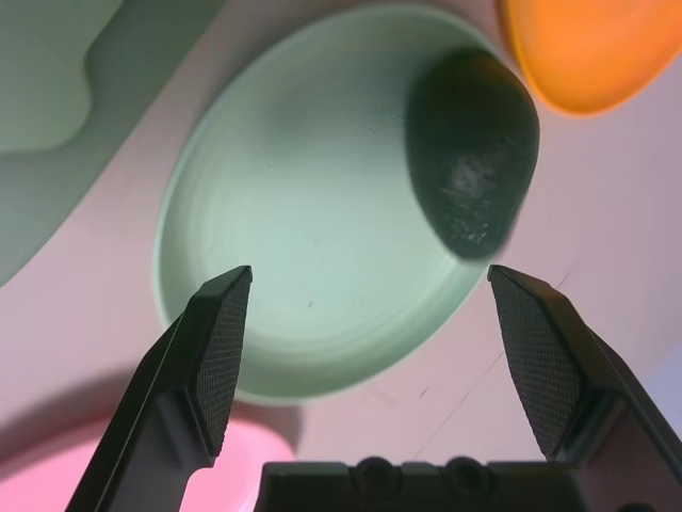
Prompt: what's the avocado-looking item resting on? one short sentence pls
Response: It's resting on the pale green plate, near its edge.

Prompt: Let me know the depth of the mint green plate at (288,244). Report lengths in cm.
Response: 19.5

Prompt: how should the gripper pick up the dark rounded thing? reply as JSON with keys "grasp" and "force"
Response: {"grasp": "close the fingers across its narrower width", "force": "gentle to moderate, just enough to stop it slipping"}

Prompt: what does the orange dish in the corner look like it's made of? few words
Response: Smooth plastic, by the look of it

